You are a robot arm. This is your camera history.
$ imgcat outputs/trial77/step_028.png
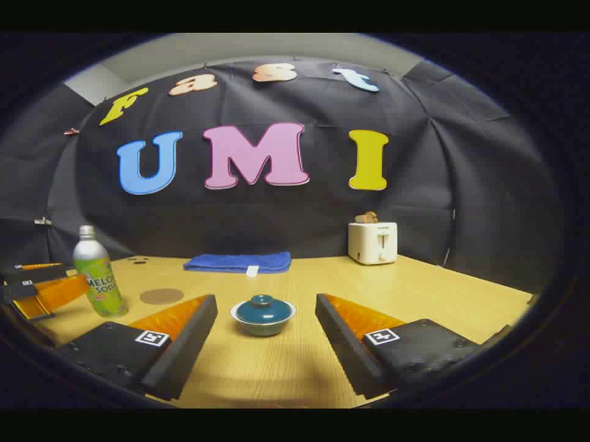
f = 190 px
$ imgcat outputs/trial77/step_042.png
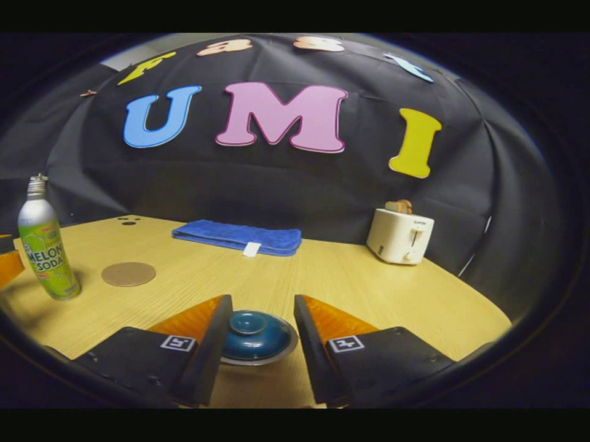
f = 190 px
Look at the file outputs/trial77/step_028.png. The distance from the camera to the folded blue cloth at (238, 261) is twenty-three inches.
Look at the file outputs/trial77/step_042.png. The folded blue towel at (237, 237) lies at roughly nineteen inches from the camera.
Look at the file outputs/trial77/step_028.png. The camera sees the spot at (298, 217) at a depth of twenty-seven inches.
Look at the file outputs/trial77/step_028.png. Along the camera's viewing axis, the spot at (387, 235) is twenty-one inches out.
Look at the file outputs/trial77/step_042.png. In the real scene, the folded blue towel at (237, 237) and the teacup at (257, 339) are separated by fifteen inches, point to point.
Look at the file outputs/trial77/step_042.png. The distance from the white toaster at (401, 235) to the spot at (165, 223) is twenty-eight inches.
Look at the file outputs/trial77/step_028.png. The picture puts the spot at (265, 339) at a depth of eight inches.
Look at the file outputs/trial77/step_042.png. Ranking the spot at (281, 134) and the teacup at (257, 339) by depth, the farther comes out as the spot at (281, 134).
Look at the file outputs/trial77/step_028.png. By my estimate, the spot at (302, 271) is twenty-one inches from the camera.
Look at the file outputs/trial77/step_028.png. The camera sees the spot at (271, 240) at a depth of twenty-seven inches.
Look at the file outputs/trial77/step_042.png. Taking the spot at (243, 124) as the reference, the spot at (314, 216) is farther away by five inches.
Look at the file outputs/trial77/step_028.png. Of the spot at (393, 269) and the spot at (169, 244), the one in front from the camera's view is the spot at (393, 269).
